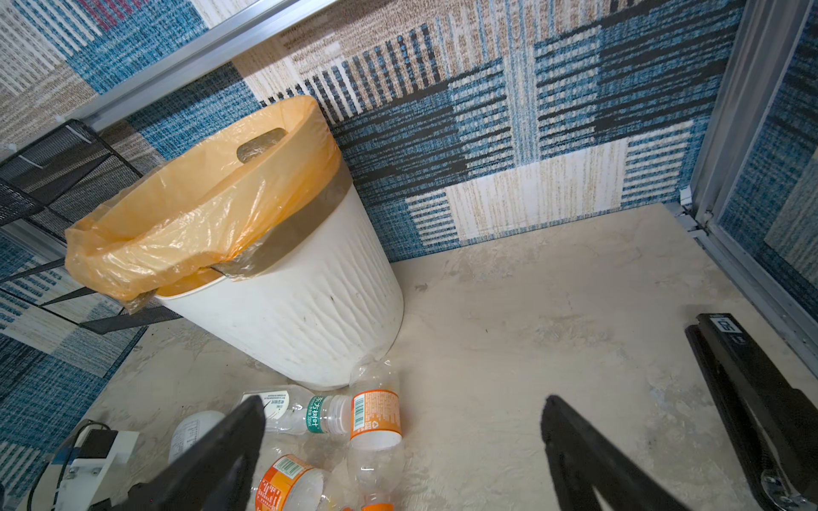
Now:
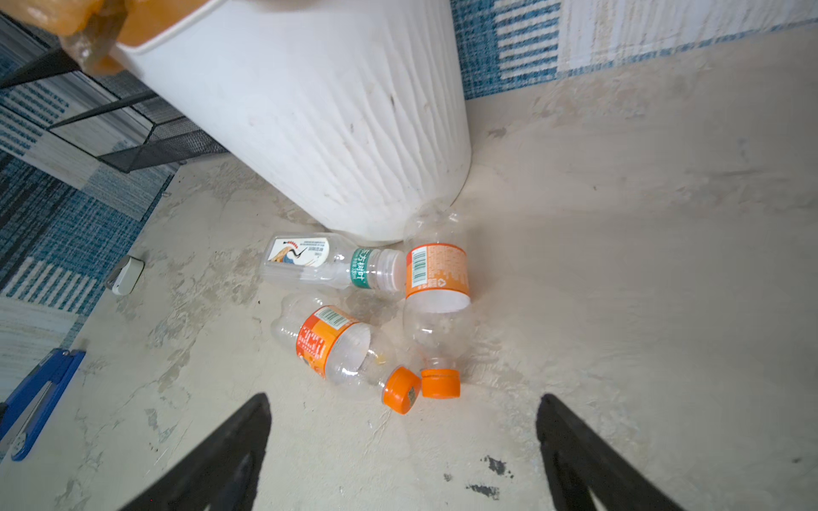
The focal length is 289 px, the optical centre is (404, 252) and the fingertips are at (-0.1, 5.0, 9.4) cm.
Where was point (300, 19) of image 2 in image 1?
[269, 277]
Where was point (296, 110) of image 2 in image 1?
[266, 316]
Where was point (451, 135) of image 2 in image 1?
[381, 303]
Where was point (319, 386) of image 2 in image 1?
out of view
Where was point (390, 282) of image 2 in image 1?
[338, 425]
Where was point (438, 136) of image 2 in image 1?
[370, 307]
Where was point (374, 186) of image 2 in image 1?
[323, 349]
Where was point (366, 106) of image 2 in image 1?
[313, 305]
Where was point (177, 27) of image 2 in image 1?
[194, 291]
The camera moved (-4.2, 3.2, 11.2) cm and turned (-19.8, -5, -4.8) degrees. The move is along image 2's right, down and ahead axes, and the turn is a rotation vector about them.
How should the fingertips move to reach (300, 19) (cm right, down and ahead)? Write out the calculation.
Same point in image 1: (269, 277)
Lens distortion: small, but non-square pixels can throw off triangulation
Estimated depth ≈ 14.5 cm
Right of the camera ≈ -5.3 cm
Down from the camera ≈ -11.0 cm
Offset = (right, down, depth) − fingertips = (-5.3, -11.0, 14.5) − (-0.1, 5.0, 9.4) = (-5.2, -16.0, 5.1) cm
Between the fingers? no
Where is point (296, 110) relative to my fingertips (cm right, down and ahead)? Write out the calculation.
Same point in image 1: (266, 316)
Lens distortion: small, but non-square pixels can throw off triangulation
Estimated depth ≈ 18.2 cm
Right of the camera ≈ -6.8 cm
Down from the camera ≈ -8.3 cm
Offset = (right, down, depth) − fingertips = (-6.8, -8.3, 18.2) − (-0.1, 5.0, 9.4) = (-6.7, -13.3, 8.8) cm
Between the fingers? no
